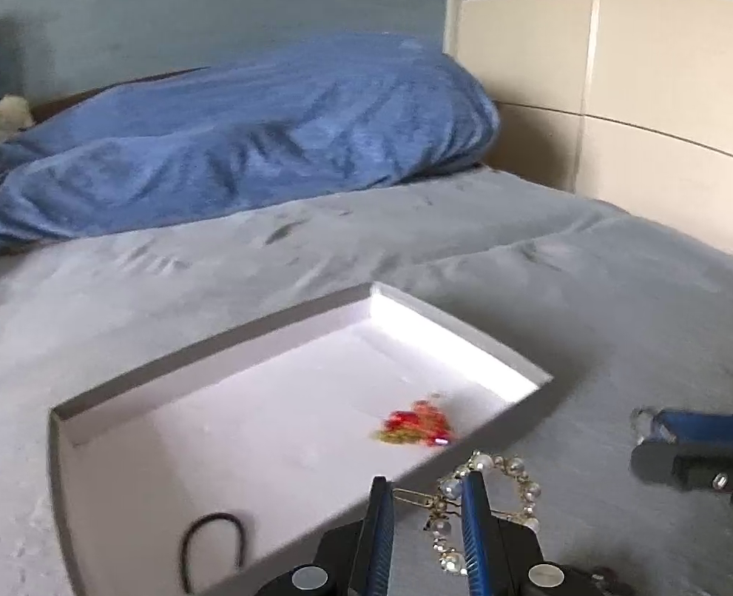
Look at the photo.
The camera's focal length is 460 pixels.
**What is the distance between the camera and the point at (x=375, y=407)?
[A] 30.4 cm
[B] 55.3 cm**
A

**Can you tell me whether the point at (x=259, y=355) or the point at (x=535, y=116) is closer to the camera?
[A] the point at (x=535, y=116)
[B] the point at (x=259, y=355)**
B

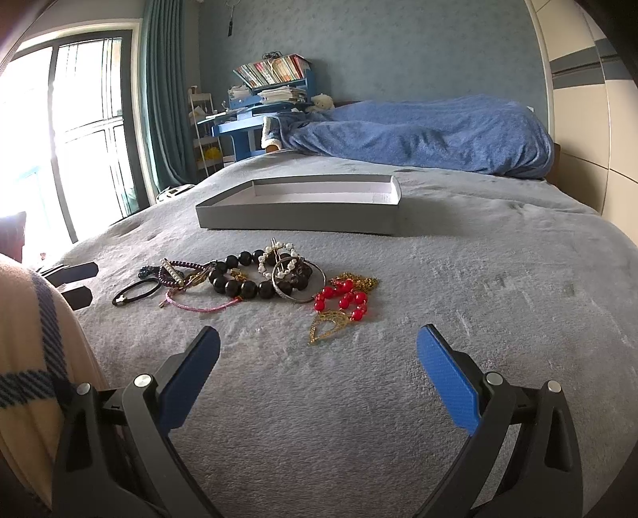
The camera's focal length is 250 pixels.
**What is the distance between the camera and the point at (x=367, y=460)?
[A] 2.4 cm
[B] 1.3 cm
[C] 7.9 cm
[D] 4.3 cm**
C

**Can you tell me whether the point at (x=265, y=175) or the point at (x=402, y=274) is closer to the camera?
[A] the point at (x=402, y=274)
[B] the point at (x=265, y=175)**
A

